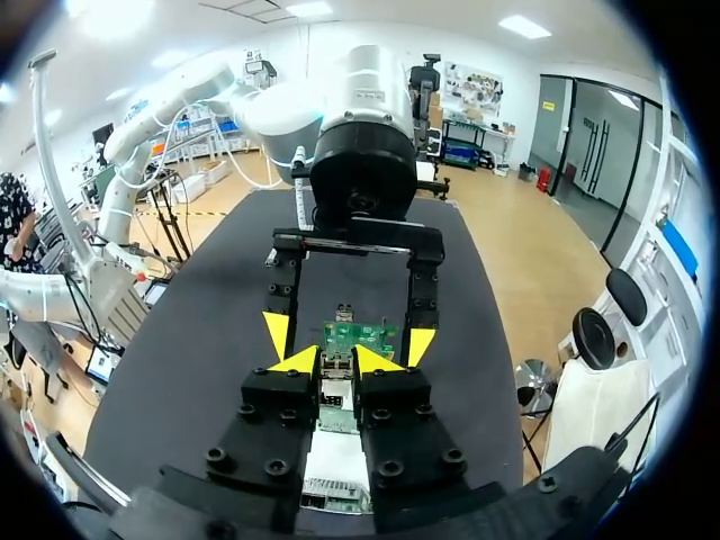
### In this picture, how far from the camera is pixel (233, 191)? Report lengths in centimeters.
260.9 cm

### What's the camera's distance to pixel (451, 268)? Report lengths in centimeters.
45.8 cm

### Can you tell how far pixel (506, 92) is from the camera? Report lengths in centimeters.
257.1 cm

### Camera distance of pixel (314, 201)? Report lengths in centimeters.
66.2 cm

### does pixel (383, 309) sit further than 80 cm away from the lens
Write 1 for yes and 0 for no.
0

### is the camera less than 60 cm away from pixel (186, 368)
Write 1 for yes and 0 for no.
1

